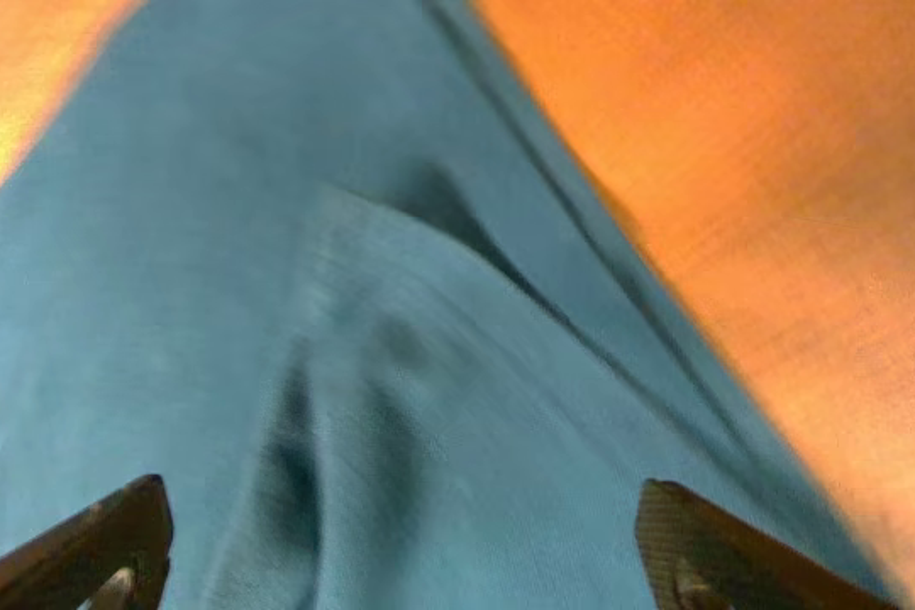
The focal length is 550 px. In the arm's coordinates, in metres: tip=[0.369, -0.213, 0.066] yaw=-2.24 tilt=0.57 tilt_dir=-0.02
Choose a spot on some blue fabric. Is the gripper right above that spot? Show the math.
Blue fabric: at (295, 297)
Spot straight below the gripper: (509, 424)
Error right in the image ~ -0.077 m
Error up in the image ~ 0.039 m
Image right, in the arm's axes = (cos(yaw), sin(yaw)) = (cos(-2.24), sin(-2.24)) = (-0.620, -0.784)
Image up, in the arm's axes = (-sin(yaw), cos(yaw)) = (0.784, -0.620)
Move = error right * image right + error up * image up = -0.077 * (-0.620, -0.784) + 0.039 * (0.784, -0.620) = (0.078, 0.036) m
Goal = tip + move = (0.369, -0.213) + (0.078, 0.036) = (0.447, -0.177) m
Length of the move = sqrt(0.078**2 + 0.036**2) = 0.086 m
Lined up (within 0.02 m)? 0.086 >= 0.02, so no
